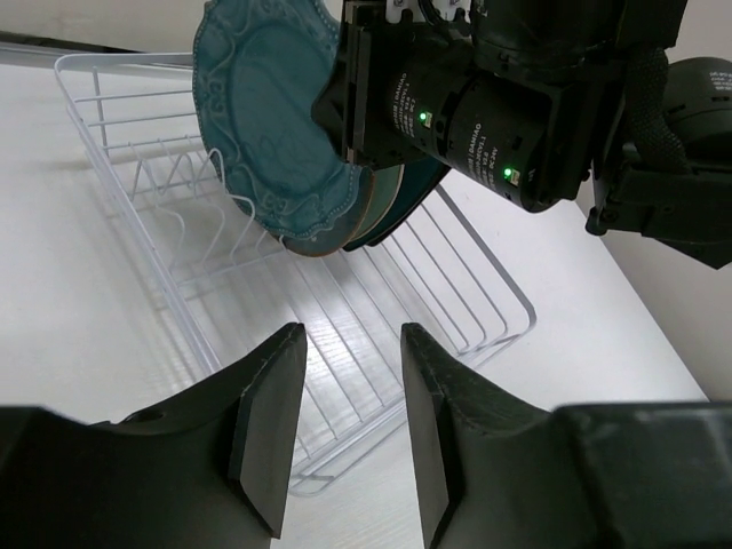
Prompt: Which is nearest the camera out of the surface at <82, 339> and the surface at <422, 97>?
(A) the surface at <82, 339>
(B) the surface at <422, 97>
Response: (B)

Prompt: The surface at <327, 177> is it farther from camera than the surface at <348, 329>?
(A) No
(B) Yes
Response: (A)

Prompt: Distance of the scalloped plate near <269, 137> from the lens?
(A) 38.6 cm
(B) 73.1 cm
Response: (A)

Prompt: How far from the camera would you say the surface at <80, 320> is?
(A) 24.1 cm
(B) 37.2 cm
Response: (B)

